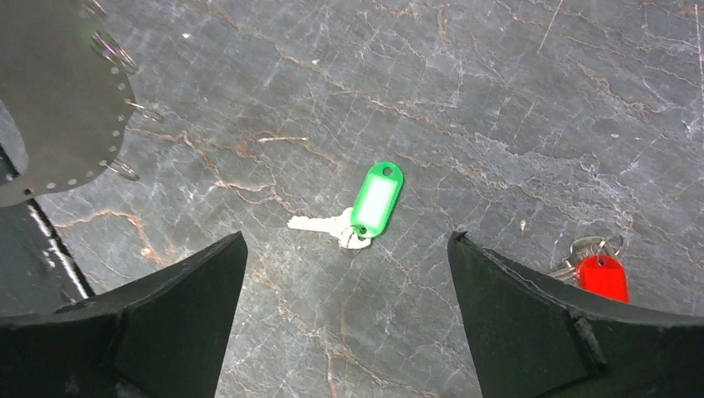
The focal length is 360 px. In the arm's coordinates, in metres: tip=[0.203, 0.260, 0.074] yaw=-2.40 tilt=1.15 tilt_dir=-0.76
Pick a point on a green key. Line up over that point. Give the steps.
Green key: pixel (377, 196)
Spot straight below the gripper: (364, 255)
Offset right in the picture: about 0.009 m
Offset up in the picture: about 0.034 m
Picture right, in the arm's axes = (cos(yaw), sin(yaw)) = (cos(-2.40), sin(-2.40)) = (-0.737, -0.675)
Picture up, in the arm's axes = (-sin(yaw), cos(yaw)) = (0.675, -0.737)
Move = offset right * picture right + offset up * picture up = 0.009 * (-0.737, -0.675) + 0.034 * (0.675, -0.737) = (0.016, -0.031) m
Target = tip + move = (0.203, 0.260) + (0.016, -0.031) = (0.219, 0.229) m
Length of the move = sqrt(0.016^2 + (-0.031)^2) = 0.035 m
Lined up before the move (within 0.02 m)? 0.035 >= 0.02, so no
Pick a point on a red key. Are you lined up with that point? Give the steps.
Red key: pixel (602, 281)
Spot straight below the gripper: (364, 255)
Offset right in the picture: about 0.125 m
Offset up in the picture: about -0.016 m
Picture right, in the arm's axes = (cos(yaw), sin(yaw)) = (cos(-2.40), sin(-2.40)) = (-0.737, -0.675)
Picture up, in the arm's axes = (-sin(yaw), cos(yaw)) = (0.675, -0.737)
Move = offset right * picture right + offset up * picture up = 0.125 * (-0.737, -0.675) + (-0.016) * (0.675, -0.737) = (-0.103, -0.073) m
Target = tip + move = (0.203, 0.260) + (-0.103, -0.073) = (0.100, 0.187) m
Length of the move = sqrt((-0.103)^2 + (-0.073)^2) = 0.126 m
Lined up (within 0.02 m)? 0.126 >= 0.02, so no
